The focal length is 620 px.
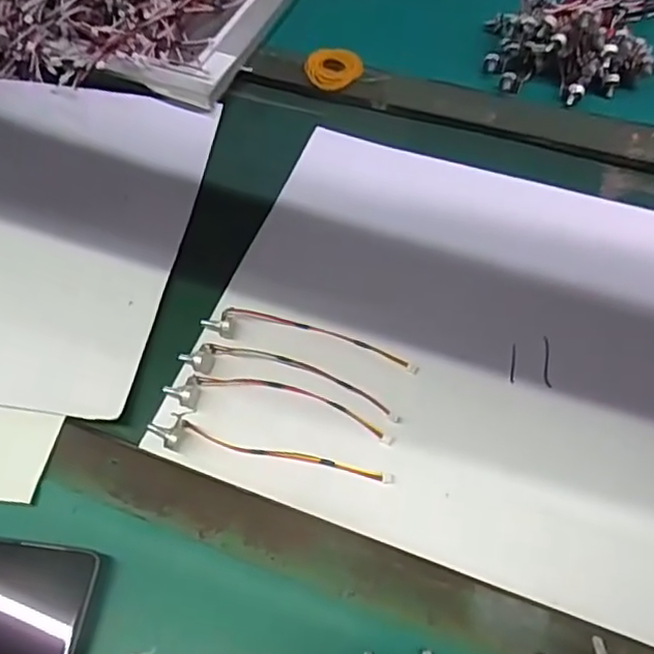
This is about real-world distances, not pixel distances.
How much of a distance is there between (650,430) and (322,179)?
35.1 cm

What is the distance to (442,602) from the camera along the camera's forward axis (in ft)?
1.23

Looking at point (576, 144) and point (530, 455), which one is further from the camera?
point (576, 144)

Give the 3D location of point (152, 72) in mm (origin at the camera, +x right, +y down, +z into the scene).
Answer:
(-178, -260, 633)

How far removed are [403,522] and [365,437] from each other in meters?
0.06

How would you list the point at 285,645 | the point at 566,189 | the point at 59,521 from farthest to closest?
the point at 566,189 → the point at 59,521 → the point at 285,645

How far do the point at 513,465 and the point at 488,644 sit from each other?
0.12 m

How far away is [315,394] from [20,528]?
0.22 metres

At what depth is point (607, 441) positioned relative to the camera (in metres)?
0.44

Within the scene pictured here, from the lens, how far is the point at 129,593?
0.39m

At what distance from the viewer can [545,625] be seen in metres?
0.36

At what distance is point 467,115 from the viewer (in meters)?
0.62

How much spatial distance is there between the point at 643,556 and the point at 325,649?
0.703 ft

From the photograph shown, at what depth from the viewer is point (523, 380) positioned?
0.47 metres

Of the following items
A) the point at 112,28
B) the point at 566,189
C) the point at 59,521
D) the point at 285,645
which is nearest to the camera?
the point at 285,645

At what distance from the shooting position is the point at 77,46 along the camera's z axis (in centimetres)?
66.9

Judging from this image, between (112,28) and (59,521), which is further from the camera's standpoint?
(112,28)

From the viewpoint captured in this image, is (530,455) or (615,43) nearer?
(530,455)

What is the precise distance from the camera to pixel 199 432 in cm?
45.1

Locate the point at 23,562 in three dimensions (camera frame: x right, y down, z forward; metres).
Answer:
(-0.191, 0.148, 0.390)

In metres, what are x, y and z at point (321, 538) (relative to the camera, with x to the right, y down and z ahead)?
(-0.004, 0.136, 0.398)

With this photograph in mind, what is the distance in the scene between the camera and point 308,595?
0.38 metres

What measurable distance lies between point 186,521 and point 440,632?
0.17 metres
